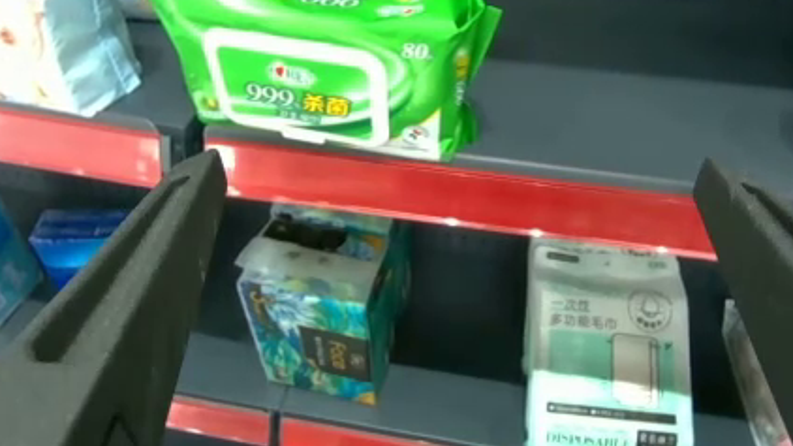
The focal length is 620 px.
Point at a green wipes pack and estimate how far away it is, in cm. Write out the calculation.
Pixel: (326, 44)
Opposite edges: (167, 36), (477, 73)
Span in the image = sqrt((477 - 167)^2 + (73 - 36)^2) = 312 px
Real span: about 18.7 cm
Distance = focal length * real span / span in the image = 620 * 18.7 / 312 = 37.2 cm
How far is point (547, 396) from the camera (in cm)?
67.7
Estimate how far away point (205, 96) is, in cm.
39.5
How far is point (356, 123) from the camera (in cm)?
37.9
